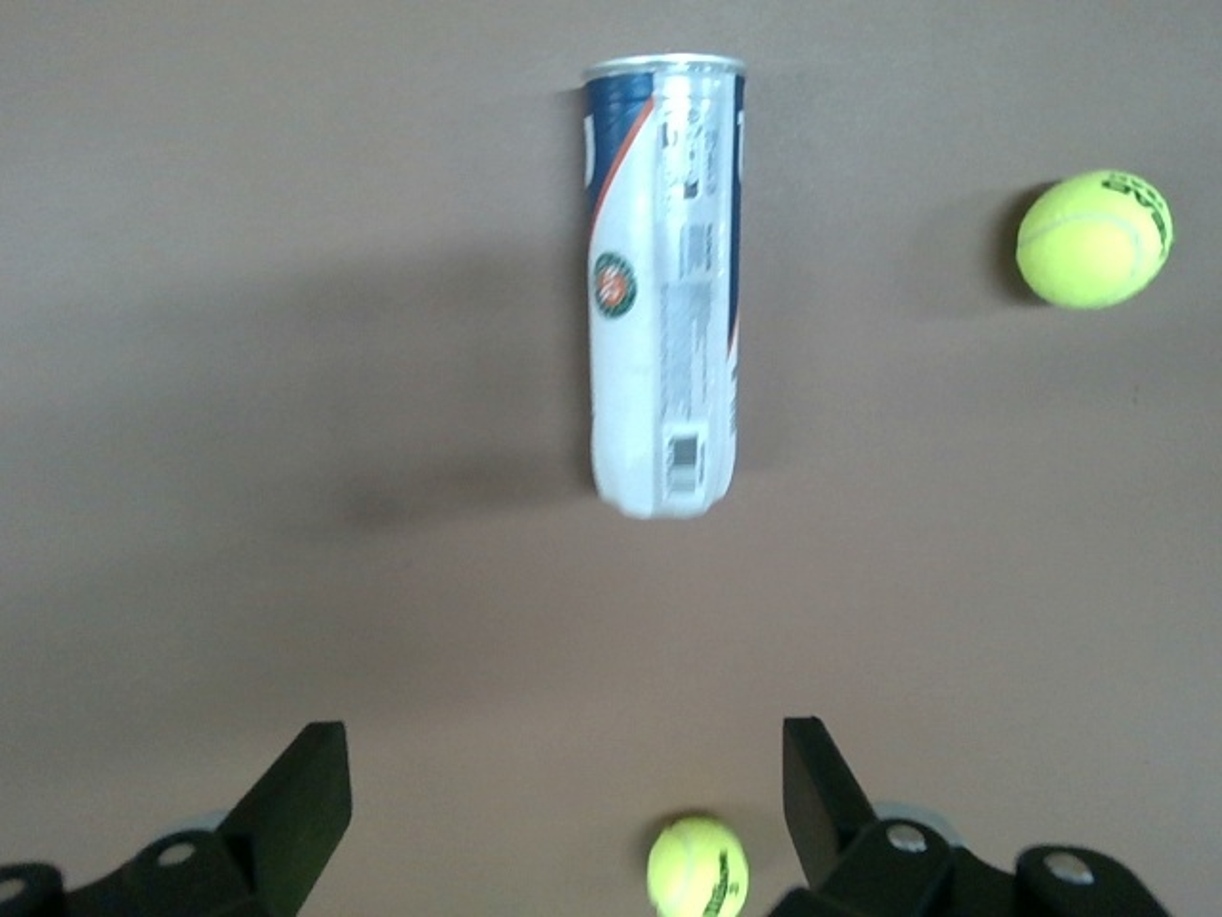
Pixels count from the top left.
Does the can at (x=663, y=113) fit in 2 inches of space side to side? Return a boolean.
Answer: false
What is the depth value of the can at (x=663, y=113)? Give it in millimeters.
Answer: 313 millimeters.
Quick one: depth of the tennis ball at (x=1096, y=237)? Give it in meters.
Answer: I'd estimate 0.347 meters.
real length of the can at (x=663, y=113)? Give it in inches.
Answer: Maybe 8.2 inches.
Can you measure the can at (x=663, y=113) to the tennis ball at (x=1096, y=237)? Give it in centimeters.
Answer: ~21.5 centimeters
